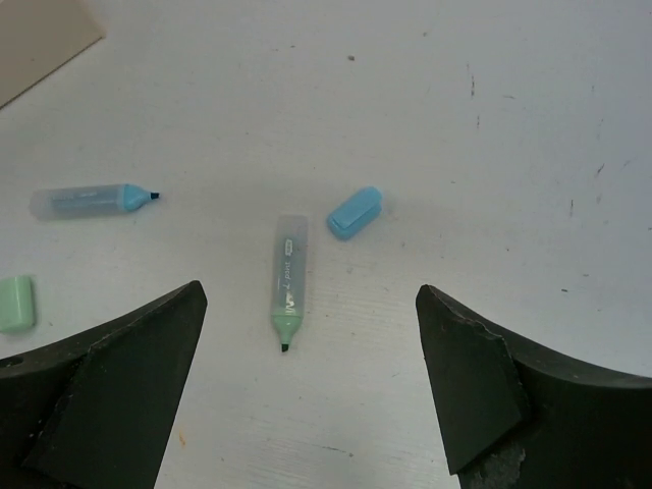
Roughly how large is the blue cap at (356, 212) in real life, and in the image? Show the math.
Real size ≈ 4.8 cm
Edge pixels: (332, 232), (380, 193)
Apparent size = √((380 − 332)² + (232 − 193)²) = 62 px
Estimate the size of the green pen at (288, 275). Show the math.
Real size ≈ 10.2 cm
Edge pixels: (285, 351), (292, 215)
Apparent size = √((292 − 285)² + (351 − 215)²) = 136 px
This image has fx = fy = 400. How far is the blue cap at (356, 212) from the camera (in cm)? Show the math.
Depth = focal length × real size ÷ apparent size = 400 × 4.8 ÷ 62 = 31.0 cm
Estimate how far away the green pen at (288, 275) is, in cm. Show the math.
Depth = focal length × real size ÷ apparent size = 400 × 10.2 ÷ 136 = 30.0 cm
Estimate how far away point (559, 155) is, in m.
0.33
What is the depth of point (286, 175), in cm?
33.3
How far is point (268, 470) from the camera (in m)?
0.28
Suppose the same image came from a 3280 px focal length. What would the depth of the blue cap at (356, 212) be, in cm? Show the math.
Depth = focal length × real size ÷ apparent size = 3280 × 4.8 ÷ 62 = 253.9 cm
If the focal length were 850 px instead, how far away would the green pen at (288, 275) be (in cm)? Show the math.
Depth = focal length × real size ÷ apparent size = 850 × 10.2 ÷ 136 = 63.8 cm
